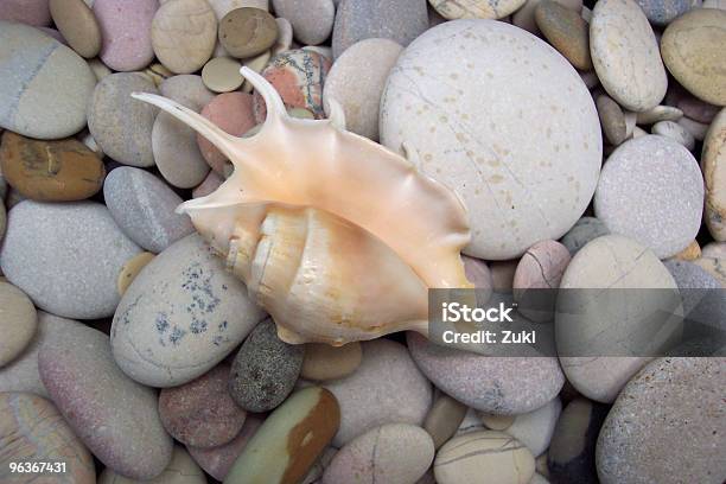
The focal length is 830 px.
From the camera, how far is the oval pebble at [104, 403] (cm)? A rough figure will do. Digits only.
29
Measure the straight-line distance from the oval pebble at [104, 403] to the white conch shell at [328, 224]. In cm, please. A rough figure will do. Digits only.
10
Camera distance of the speckled stone at [507, 134] (cm)? A rough figure will do. Digits only.
29
The white conch shell: more than 60 cm from the lens or not?
No
